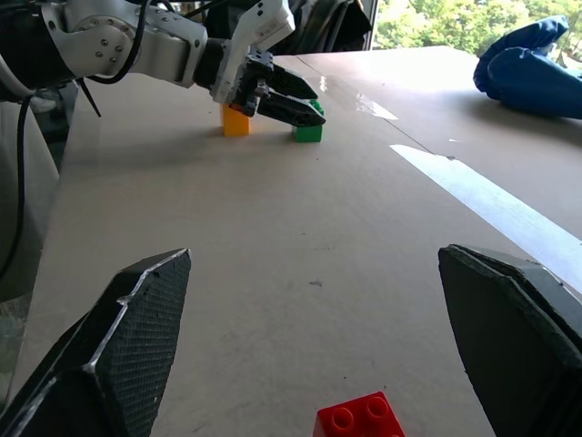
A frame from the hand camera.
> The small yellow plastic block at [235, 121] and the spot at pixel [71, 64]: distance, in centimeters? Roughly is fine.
17 centimeters.
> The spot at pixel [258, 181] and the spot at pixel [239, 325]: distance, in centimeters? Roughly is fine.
16 centimeters.
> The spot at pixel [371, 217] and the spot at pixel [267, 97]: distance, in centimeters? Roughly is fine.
17 centimeters.
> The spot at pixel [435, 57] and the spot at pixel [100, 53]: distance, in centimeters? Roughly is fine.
67 centimeters.
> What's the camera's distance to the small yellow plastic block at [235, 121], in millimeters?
414 millimeters.
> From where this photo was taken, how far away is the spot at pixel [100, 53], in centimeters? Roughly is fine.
32 centimeters.
